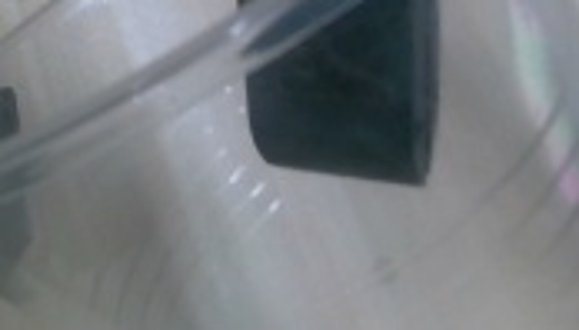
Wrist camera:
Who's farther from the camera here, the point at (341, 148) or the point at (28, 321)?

point at (28, 321)

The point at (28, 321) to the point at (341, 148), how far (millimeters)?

99

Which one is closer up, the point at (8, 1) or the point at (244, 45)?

point at (244, 45)

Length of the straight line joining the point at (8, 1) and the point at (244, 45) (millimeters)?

130

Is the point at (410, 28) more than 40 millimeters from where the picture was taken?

Yes.

